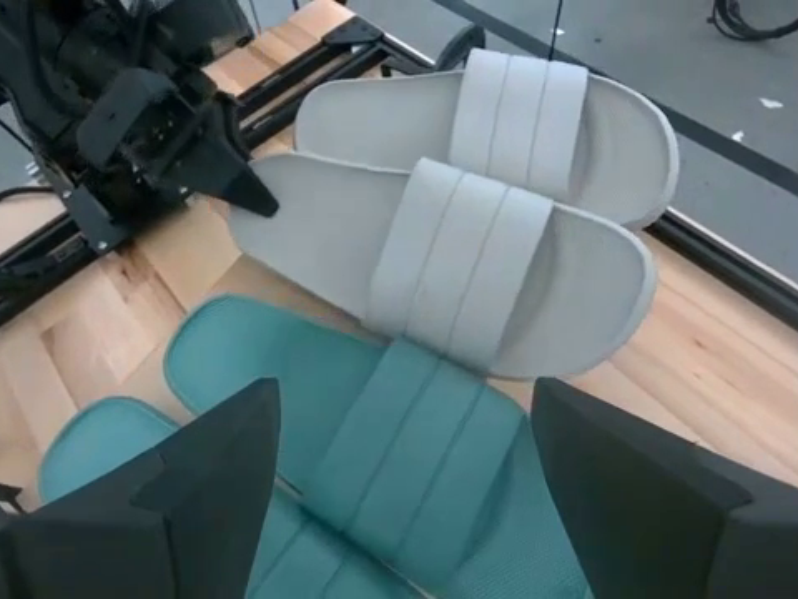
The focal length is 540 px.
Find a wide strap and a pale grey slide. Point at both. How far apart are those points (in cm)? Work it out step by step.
Wide strap: at (512, 143), depth ≈ 31.4 cm
Pale grey slide: at (476, 268), depth ≈ 27.8 cm
Offset across the image ≈ 8.0 cm
Depth offset = 31.4 − 27.8 = 3.6 cm
Straight-line distance = √(offset across the image² + depth offset²) = √(8.0² + 3.6²) = 8.8 cm
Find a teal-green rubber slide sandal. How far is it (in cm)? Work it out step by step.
Position in the image: (409, 466)
Edges: (336, 529), (450, 363)
Span in the image = √((450 − 336)² + (529 − 363)²) = 201 px
Actual span ≈ 9.8 cm
Distance = focal length × actual span ÷ span in the image = 540 × 9.8 ÷ 201 = 26.3 cm
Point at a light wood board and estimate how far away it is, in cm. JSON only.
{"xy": [717, 373], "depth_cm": 44.7}
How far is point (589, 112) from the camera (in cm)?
32.4
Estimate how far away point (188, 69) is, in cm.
33.7
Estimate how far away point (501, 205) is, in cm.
27.6
